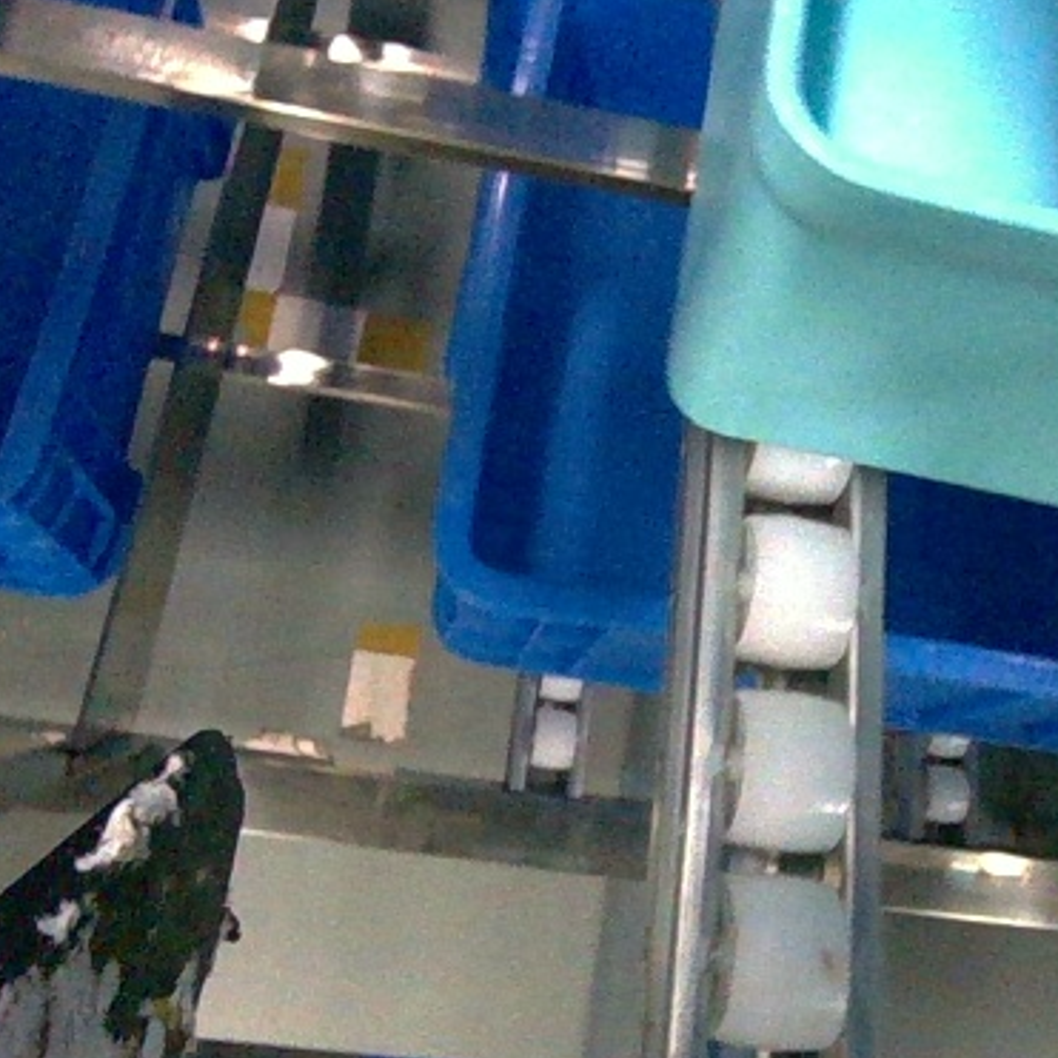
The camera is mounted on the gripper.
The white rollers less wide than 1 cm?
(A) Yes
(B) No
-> (B)
